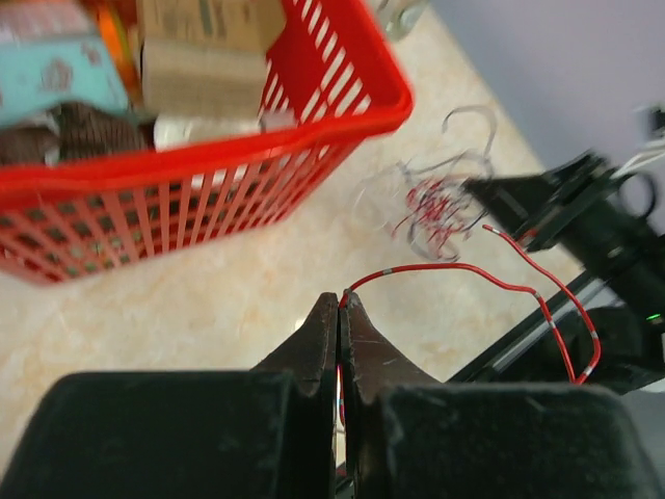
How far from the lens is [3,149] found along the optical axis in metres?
0.283

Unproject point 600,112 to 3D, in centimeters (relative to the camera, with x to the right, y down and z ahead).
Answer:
(41.9, -21.9, 64.2)

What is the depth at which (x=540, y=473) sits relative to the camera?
29mm

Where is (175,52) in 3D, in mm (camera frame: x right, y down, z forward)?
(-131, -159, 325)

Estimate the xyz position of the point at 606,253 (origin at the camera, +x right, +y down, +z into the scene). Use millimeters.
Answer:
(221, 2, 331)

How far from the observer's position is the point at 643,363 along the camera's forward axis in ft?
1.301

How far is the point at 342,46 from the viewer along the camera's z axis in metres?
0.315

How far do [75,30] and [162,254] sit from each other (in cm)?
20.9

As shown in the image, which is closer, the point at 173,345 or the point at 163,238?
the point at 163,238

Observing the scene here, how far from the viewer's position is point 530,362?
20.40 inches

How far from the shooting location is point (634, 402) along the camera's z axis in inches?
22.39

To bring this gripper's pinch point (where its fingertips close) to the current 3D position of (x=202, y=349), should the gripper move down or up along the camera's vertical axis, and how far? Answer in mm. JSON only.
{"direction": "down", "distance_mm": 80}

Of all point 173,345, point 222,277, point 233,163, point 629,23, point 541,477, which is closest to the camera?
point 541,477

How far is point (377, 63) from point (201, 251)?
26.6cm

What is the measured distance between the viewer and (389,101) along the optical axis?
11.38 inches

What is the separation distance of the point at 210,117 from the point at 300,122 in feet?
0.273

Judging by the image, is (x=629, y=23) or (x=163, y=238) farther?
(x=629, y=23)

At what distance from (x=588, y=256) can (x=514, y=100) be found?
490 millimetres

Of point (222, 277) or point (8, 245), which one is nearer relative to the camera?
point (8, 245)

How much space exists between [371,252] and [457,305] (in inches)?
5.27

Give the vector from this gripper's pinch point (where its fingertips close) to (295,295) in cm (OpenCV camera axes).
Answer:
(-4.8, 3.2, 30.8)

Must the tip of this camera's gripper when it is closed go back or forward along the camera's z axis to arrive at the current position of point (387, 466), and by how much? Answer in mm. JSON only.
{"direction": "back", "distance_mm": 115}

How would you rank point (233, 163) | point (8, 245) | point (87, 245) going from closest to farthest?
point (233, 163) < point (8, 245) < point (87, 245)

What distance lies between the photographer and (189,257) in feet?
1.416

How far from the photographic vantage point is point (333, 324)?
0.356 feet

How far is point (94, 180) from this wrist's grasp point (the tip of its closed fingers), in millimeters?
137

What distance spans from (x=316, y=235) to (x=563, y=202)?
266 millimetres
